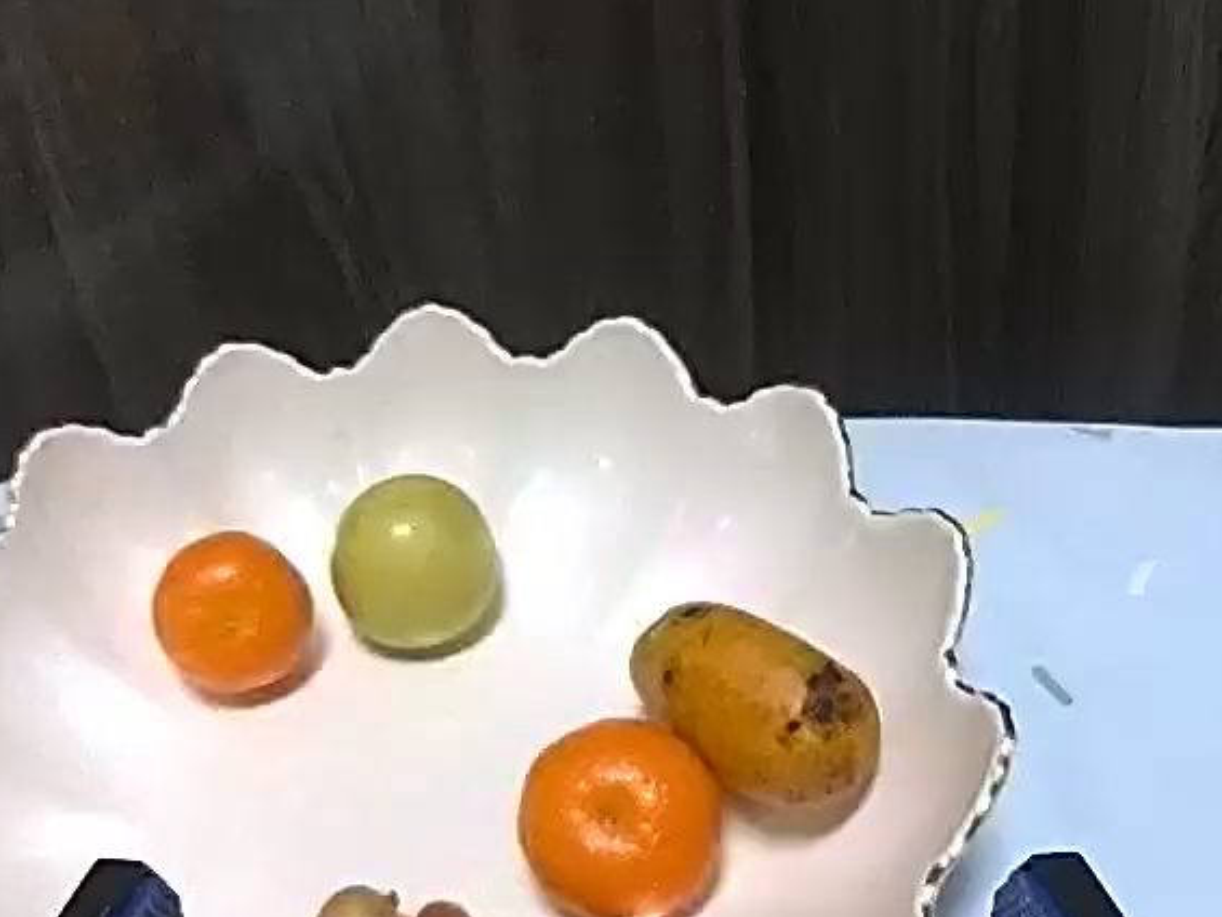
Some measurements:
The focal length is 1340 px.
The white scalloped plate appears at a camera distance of 13.4 inches.
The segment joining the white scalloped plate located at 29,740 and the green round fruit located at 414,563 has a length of 4.7 inches.
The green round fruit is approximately 1.8 inches in width.
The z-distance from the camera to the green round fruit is 14.0 inches.
